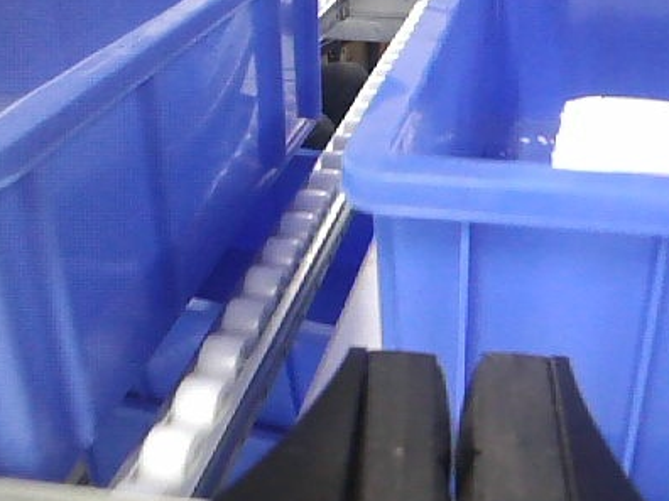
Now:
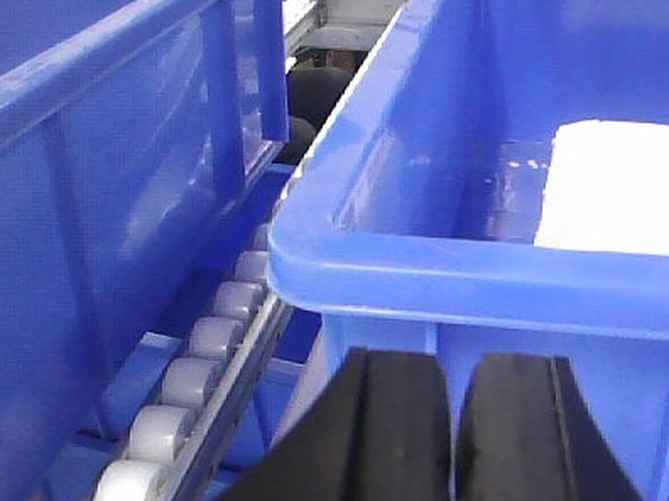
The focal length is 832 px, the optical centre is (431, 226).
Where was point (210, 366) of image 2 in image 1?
[261, 306]
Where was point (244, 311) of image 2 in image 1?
[288, 262]
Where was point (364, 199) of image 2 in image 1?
[410, 139]
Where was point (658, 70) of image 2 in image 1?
[656, 54]
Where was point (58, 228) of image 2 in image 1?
[145, 177]
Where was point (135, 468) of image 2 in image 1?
[206, 381]
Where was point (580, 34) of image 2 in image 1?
[586, 22]
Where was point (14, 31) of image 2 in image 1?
[75, 18]
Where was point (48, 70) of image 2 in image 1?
[143, 42]
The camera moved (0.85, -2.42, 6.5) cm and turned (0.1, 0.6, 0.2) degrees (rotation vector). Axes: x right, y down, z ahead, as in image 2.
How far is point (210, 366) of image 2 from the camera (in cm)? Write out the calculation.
In image 1: (261, 306)
Lens distortion: small
Corrected for the turn = (261, 306) rotated by (-0.1, -0.6, -0.2) degrees = (252, 308)
Shift in y = 308 - 366 = -58 px
Pixels from centre = 308 - 226 = 82 px
Depth = (focal length · move down - pixels from centre · move ahead) / shift = (832 · (-2.42) - 82 · 6.5) / (-58) = (-2013.44 - 533) / (-58) = -2546.44 / (-58) = 43.9 cm
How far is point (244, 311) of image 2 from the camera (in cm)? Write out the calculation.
In image 1: (288, 262)
Lens distortion: small
Corrected for the turn = (288, 262) rotated by (-0.1, -0.6, -0.2) degrees = (279, 264)
Shift in y = 264 - 311 = -47 px
Pixels from centre = 264 - 226 = 38 px
Depth = (focal length · move down - pixels from centre · move ahead) / shift = (832 · (-2.42) - 38 · 6.5) / (-47) = (-2013.44 - 247) / (-47) = -2260.44 / (-47) = 48.1 cm
